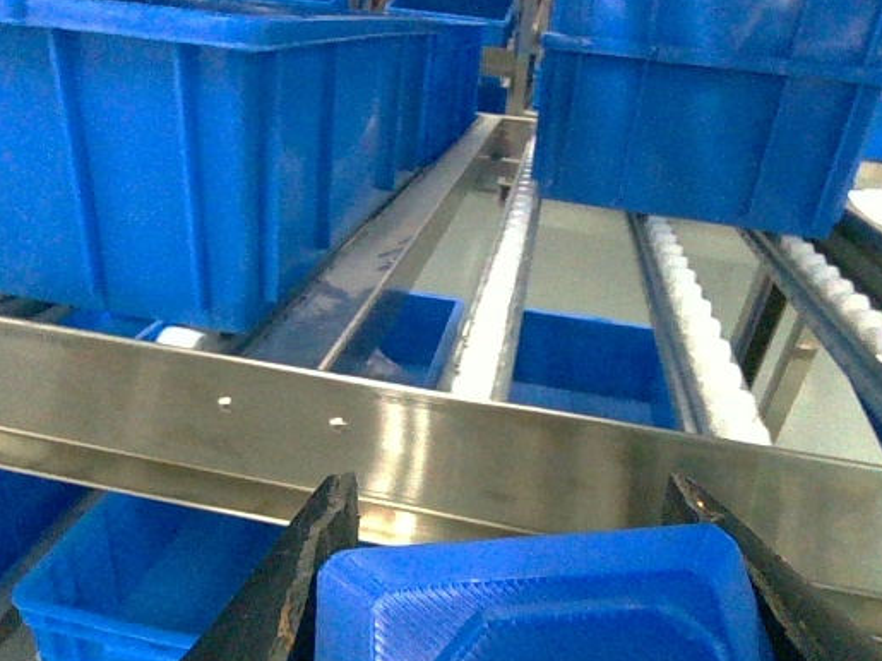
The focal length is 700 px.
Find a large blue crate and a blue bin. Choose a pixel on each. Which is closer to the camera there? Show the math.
Large blue crate: pixel (184, 148), depth: about 35.0 cm
Blue bin: pixel (620, 639), depth: about 6.3 cm
Comparison: 6.3 < 35.0
Closer to the camera: blue bin
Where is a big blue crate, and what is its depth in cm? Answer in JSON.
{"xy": [107, 622], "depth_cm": 66.4}
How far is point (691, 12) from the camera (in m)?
0.66
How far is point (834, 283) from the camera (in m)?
0.62
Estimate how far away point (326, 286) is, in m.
0.44
